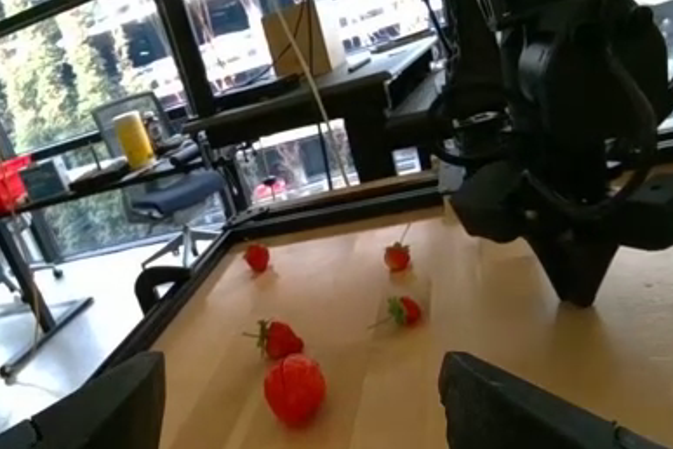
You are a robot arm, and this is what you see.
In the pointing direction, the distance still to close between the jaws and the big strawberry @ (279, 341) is 0.351 m.
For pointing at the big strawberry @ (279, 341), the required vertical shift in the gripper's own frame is down.
